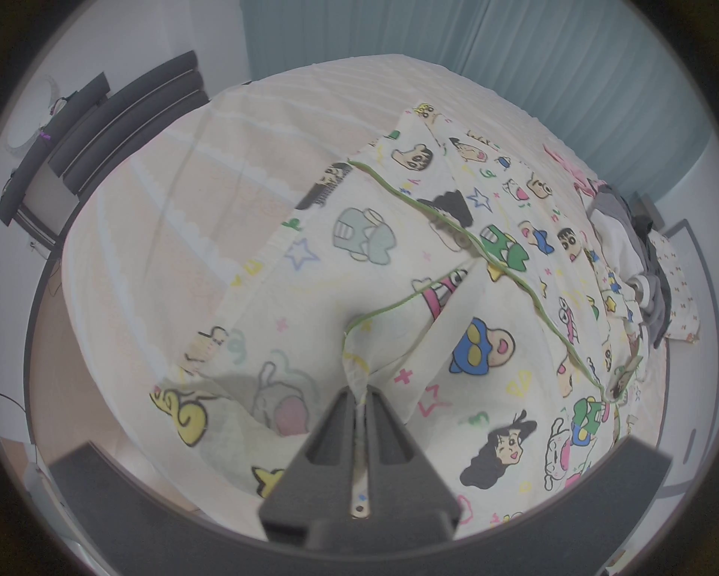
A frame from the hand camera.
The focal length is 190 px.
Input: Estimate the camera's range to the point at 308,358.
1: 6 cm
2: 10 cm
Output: 2
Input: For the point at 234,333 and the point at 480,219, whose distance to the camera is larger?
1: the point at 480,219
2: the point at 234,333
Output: 1
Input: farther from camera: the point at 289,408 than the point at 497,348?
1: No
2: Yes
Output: 1
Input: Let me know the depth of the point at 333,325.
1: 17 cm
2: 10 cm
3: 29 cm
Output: 2
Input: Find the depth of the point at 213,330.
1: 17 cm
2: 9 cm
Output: 2
